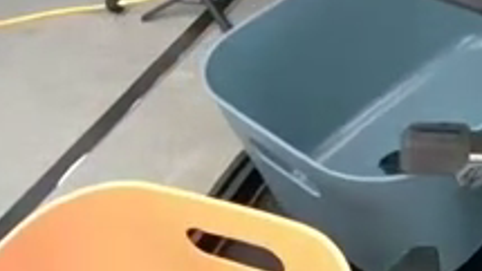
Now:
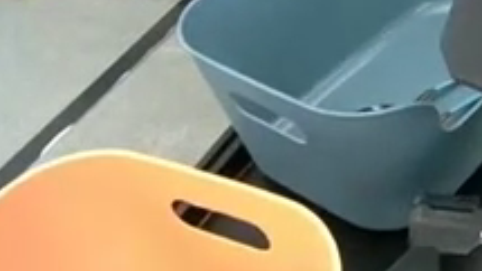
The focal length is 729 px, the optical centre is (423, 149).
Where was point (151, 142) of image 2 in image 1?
[164, 170]
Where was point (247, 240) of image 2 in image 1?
[262, 265]
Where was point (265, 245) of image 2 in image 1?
[280, 269]
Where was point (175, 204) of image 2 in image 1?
[190, 232]
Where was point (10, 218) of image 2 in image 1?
[29, 252]
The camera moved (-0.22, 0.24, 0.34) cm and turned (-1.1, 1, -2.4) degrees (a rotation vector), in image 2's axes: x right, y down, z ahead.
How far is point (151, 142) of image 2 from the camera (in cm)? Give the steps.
Same point in image 1: (164, 170)
Lens distortion: small
Without the rotation = (164, 170) rotated by (1.1, -1, 2.4) degrees = (149, 145)
Shift in y = 145 - 142 = 3 px, too small to triangulate
Depth ~ 178.5 cm
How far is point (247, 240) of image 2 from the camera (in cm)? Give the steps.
Same point in image 1: (262, 265)
Lens distortion: small
Without the rotation = (262, 265) rotated by (1.1, -1, 2.4) degrees = (245, 244)
Shift in y = 244 - 240 = 4 px, too small to triangulate
Depth ~ 38.0 cm
